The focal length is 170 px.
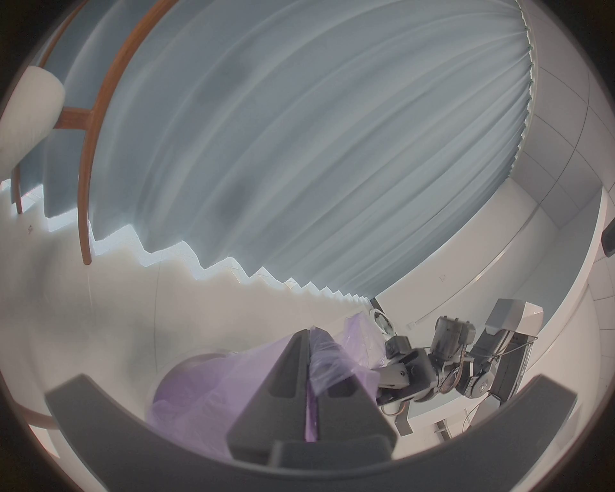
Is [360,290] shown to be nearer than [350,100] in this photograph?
No

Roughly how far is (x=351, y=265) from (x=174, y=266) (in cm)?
91.9

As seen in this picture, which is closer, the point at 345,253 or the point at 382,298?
the point at 345,253

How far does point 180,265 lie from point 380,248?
1034 mm

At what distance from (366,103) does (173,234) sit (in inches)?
25.62

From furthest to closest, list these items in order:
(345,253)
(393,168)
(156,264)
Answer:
(345,253) > (393,168) > (156,264)

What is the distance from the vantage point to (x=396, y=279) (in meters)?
1.665

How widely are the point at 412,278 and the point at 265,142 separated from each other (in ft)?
6.493

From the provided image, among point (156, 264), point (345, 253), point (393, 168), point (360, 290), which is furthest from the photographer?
point (360, 290)

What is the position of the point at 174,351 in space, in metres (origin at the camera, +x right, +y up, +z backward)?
(-0.351, -0.279, -0.317)

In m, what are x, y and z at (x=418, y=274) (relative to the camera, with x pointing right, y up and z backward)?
(1.283, -0.320, -1.676)

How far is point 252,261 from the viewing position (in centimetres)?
66.7

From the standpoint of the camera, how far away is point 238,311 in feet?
1.870

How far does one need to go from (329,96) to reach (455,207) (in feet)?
4.153

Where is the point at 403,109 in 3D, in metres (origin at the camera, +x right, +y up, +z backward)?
(0.323, 0.461, -0.408)

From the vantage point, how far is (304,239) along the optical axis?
0.717 m

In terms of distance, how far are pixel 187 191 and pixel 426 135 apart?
811 mm

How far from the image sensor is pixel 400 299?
1714 millimetres

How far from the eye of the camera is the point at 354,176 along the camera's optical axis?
51.0 cm

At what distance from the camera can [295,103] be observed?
320 mm

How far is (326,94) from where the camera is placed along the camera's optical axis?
0.310 metres

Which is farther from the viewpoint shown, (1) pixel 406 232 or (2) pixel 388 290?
(2) pixel 388 290

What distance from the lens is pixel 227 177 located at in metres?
0.406
